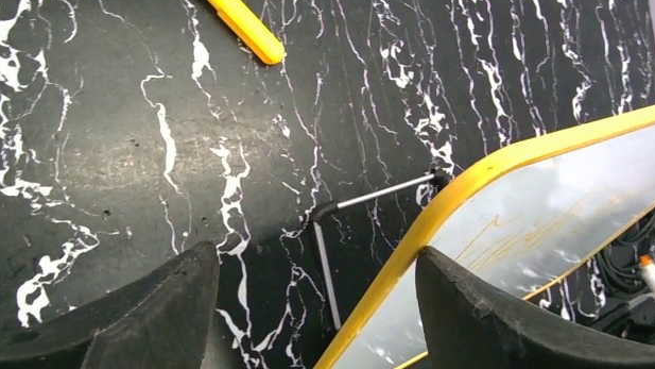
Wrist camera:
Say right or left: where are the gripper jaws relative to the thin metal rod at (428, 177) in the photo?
left

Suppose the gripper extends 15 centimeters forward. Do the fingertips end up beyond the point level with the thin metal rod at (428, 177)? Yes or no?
no

